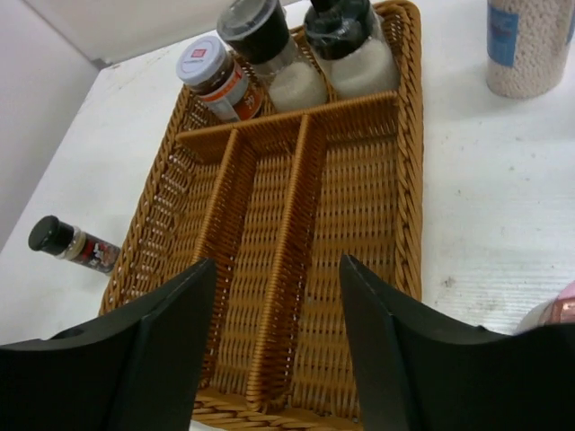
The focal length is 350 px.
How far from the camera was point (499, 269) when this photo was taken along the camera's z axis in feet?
0.850

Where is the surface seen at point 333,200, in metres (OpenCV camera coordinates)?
(0.043, -0.017, 0.339)

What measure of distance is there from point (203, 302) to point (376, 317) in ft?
0.218

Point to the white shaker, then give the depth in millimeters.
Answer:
(528, 43), 262 millimeters

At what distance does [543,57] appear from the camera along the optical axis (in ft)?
0.889

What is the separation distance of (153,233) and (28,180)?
510mm

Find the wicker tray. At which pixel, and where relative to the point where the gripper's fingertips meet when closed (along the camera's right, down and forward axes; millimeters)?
(409, 180), offset (92, -47, 106)

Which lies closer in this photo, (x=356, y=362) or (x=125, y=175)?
(x=356, y=362)

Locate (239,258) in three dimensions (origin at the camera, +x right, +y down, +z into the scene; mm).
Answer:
(-51, 40, 362)

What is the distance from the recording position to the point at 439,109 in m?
0.342

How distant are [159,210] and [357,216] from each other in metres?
0.222

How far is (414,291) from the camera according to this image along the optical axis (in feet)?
0.718

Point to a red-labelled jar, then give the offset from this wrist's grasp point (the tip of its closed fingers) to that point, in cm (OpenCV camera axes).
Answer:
(216,76), offset (-7.5, -17.4, 23.4)

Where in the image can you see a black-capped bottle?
(349, 38)

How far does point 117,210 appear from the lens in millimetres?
511

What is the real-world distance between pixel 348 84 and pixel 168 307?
0.953ft

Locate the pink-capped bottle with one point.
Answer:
(555,312)

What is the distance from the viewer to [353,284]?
11.4cm

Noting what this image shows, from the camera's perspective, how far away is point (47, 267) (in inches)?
20.91

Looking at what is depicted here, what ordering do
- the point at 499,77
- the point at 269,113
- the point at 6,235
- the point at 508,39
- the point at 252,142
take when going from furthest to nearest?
the point at 6,235 > the point at 269,113 > the point at 252,142 > the point at 499,77 > the point at 508,39

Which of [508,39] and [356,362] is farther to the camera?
[508,39]

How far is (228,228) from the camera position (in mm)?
355
